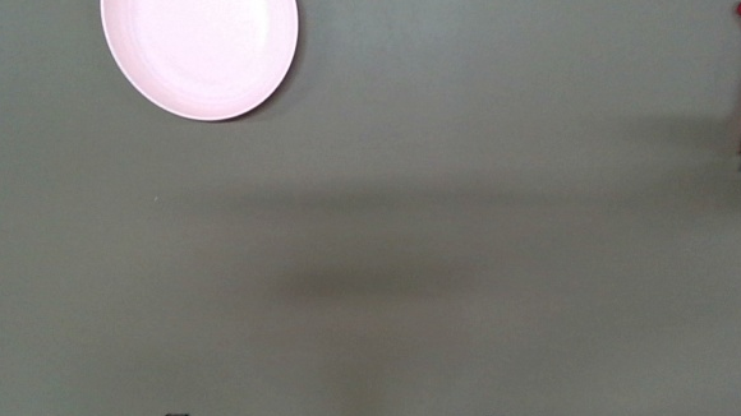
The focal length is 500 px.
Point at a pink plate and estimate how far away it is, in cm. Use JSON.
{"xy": [197, 1], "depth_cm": 51.0}
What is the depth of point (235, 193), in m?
0.571
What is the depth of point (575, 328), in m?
0.612
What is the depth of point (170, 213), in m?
0.580
